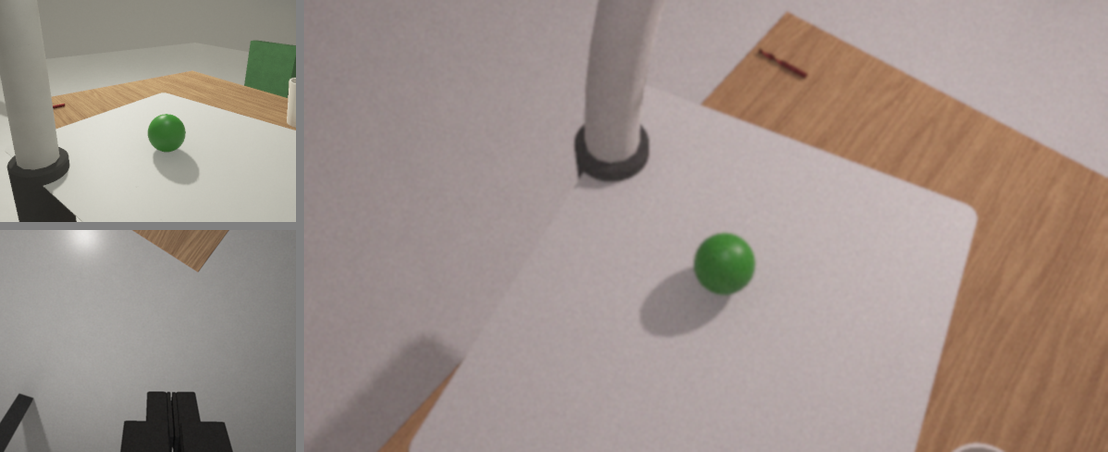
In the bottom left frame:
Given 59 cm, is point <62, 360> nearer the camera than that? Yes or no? no
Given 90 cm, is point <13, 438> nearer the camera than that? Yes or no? no
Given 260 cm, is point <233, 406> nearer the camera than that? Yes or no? yes
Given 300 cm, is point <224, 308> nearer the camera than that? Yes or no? yes
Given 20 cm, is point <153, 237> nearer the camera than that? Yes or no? no
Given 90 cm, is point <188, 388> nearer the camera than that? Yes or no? no
